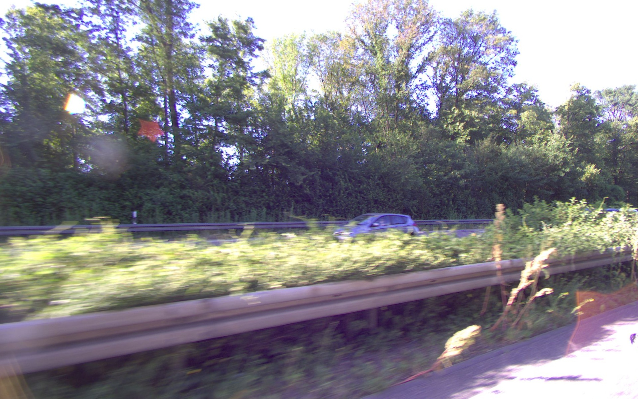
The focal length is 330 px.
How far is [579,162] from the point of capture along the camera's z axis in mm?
39667

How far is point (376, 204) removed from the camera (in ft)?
82.2

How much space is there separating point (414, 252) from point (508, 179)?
3475 centimetres

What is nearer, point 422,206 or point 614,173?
point 422,206

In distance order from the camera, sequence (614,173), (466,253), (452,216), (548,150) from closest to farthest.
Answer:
(466,253) < (452,216) < (548,150) < (614,173)

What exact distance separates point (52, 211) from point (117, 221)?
2.97 meters

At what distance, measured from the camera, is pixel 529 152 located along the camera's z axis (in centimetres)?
3699

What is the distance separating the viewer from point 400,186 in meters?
27.5

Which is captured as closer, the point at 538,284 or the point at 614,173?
the point at 538,284

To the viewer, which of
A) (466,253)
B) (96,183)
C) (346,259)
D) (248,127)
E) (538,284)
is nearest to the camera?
(346,259)

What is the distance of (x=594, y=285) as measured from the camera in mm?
5989

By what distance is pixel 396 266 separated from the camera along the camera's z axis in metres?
3.44

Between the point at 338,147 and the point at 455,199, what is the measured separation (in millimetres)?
12312

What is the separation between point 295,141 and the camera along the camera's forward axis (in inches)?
793

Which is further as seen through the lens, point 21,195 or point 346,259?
point 21,195

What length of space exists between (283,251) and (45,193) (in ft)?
54.0

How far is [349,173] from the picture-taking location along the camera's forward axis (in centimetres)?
2734

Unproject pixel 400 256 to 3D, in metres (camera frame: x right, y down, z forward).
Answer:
(0.86, 0.56, 3.52)

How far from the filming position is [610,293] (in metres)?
5.51

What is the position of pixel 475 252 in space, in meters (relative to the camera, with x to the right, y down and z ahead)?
(2.02, 0.64, 4.30)

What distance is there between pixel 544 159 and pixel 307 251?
42708 millimetres

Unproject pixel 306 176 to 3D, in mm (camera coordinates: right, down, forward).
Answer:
(-1015, -1745, 22851)

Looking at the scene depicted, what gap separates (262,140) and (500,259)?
1888 cm
